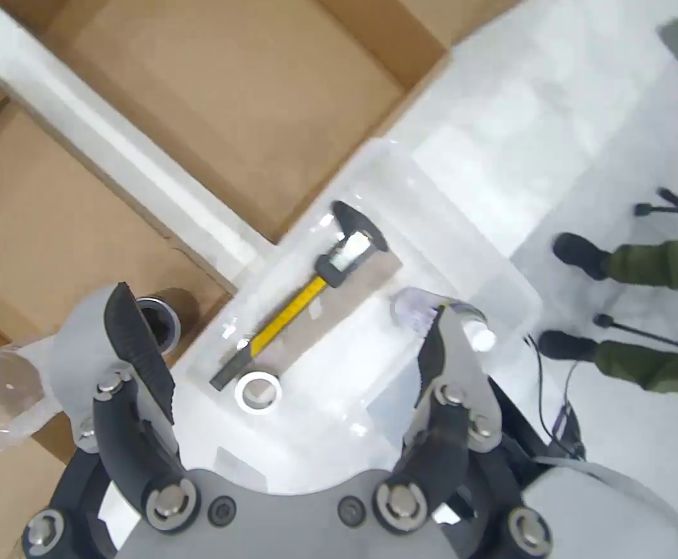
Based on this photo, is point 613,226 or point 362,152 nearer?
point 362,152

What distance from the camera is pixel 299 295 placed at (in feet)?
1.016

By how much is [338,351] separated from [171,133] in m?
0.278

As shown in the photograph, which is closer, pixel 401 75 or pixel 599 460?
pixel 401 75

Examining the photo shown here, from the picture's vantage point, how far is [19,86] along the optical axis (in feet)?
0.795

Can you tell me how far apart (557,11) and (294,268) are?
0.411 meters

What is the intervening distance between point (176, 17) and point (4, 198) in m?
0.243

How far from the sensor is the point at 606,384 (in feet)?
4.264

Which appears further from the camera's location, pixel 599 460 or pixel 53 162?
pixel 599 460

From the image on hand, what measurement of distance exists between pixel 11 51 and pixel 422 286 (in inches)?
18.91

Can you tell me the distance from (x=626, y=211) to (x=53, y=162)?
1.730 meters

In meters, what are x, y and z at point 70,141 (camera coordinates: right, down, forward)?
(-0.248, -0.131, 0.250)

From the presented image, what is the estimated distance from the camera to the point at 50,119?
252 millimetres

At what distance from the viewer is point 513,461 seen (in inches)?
30.32

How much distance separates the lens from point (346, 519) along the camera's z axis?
5.7cm

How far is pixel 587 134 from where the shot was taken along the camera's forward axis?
0.374 metres

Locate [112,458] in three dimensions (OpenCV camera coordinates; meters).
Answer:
(-0.053, 0.042, 0.062)

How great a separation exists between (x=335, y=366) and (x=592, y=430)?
1.527 m

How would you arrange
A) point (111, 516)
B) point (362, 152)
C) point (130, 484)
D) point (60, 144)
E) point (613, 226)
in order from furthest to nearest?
point (613, 226) > point (111, 516) > point (60, 144) > point (362, 152) > point (130, 484)

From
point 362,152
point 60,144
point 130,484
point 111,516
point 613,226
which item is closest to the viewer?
point 130,484

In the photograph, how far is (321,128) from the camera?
309mm

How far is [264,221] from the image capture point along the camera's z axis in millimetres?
304

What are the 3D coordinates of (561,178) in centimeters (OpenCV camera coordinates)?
(25.1, -11.4, 37.2)
